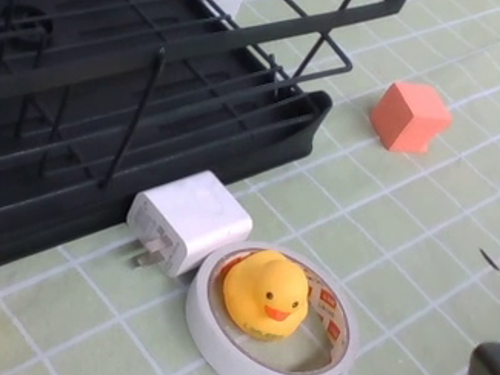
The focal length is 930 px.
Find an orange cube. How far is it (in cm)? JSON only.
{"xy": [408, 117], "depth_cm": 66.3}
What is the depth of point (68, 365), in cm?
45.9
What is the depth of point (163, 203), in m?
0.519
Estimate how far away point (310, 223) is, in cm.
60.0
